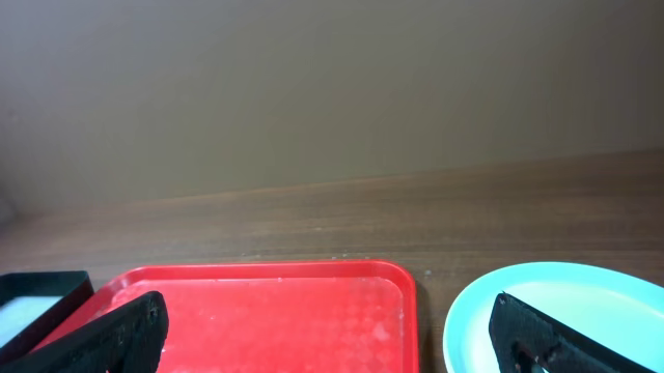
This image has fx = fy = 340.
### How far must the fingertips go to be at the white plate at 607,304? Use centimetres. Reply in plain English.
My estimate: 30.5 centimetres.

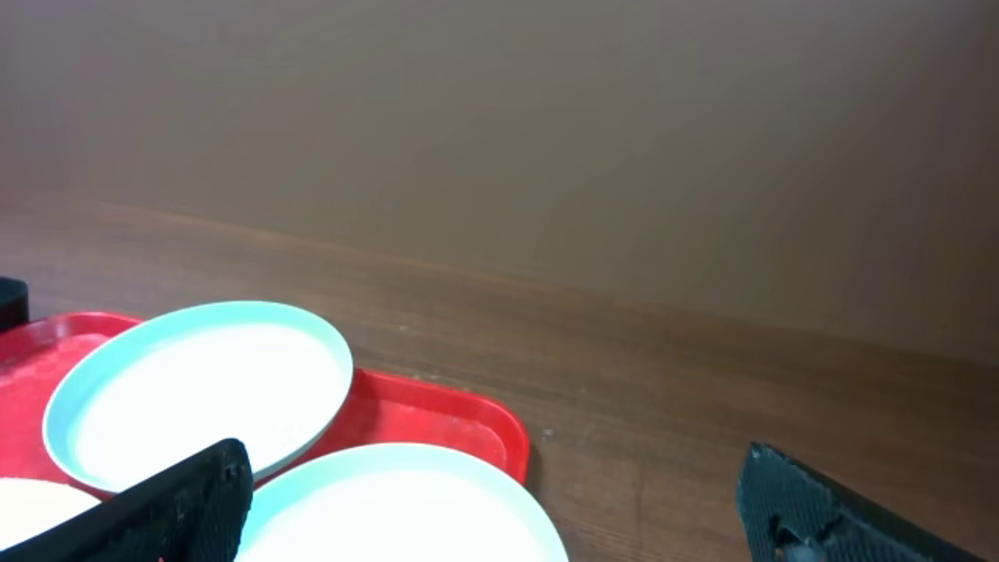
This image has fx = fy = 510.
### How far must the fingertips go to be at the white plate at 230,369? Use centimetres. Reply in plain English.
My estimate: 36.2 centimetres.

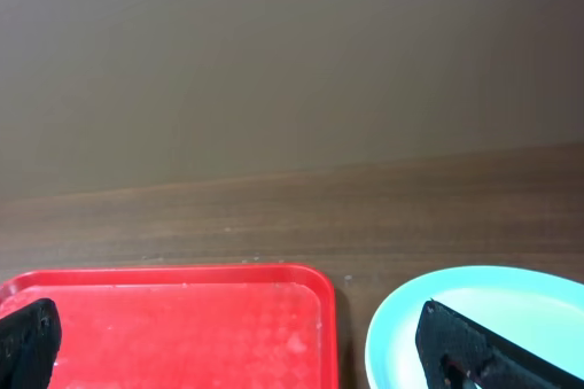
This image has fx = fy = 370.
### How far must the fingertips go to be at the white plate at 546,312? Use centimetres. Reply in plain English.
My estimate: 30.5 centimetres.

